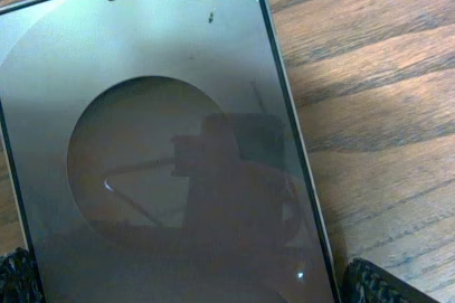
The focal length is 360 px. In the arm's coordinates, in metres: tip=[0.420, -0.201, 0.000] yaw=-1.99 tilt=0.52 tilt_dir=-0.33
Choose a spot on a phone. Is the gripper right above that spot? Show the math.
Phone: pixel (172, 221)
Where the gripper would land: (186, 279)
Offset right in the image ~ -0.005 m
Offset up in the image ~ 0.015 m
Image right, in the arm's axes = (cos(yaw), sin(yaw)) = (cos(-1.99), sin(-1.99)) = (-0.407, -0.913)
Image up, in the arm's axes = (-sin(yaw), cos(yaw)) = (0.913, -0.407)
Move = offset right * image right + offset up * image up = -0.005 * (-0.407, -0.913) + 0.015 * (0.913, -0.407) = (0.016, -0.002) m
New position = tip + move = (0.420, -0.201) + (0.016, -0.002) = (0.436, -0.203) m
Length of the move = sqrt(0.016**2 + (-0.002)**2) = 0.016 m
Lined up (within 0.02 m)? 0.016 < 0.02, so yes
